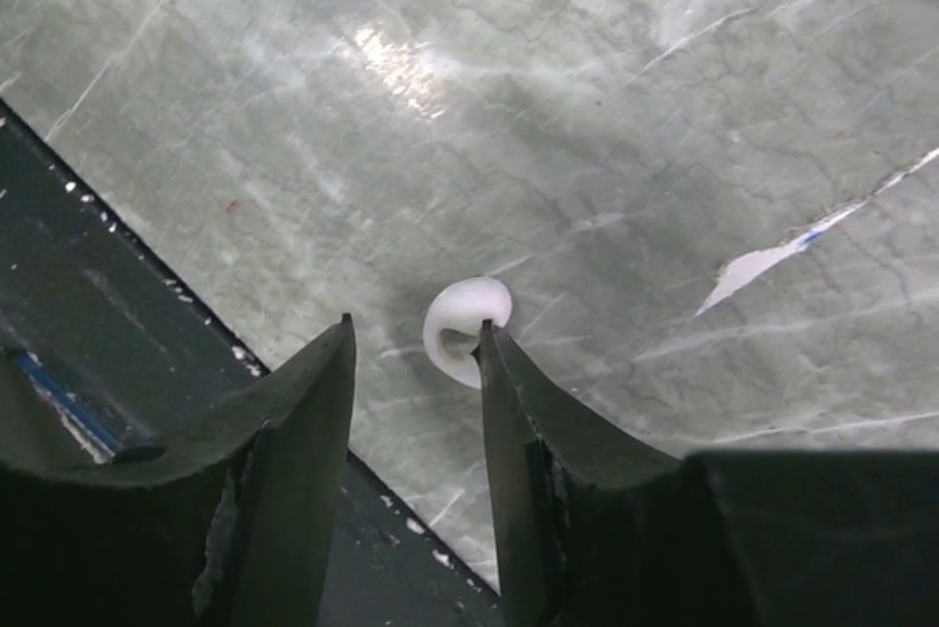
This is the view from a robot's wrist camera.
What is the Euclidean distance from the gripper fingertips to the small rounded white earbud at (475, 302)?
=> 0.7 inches
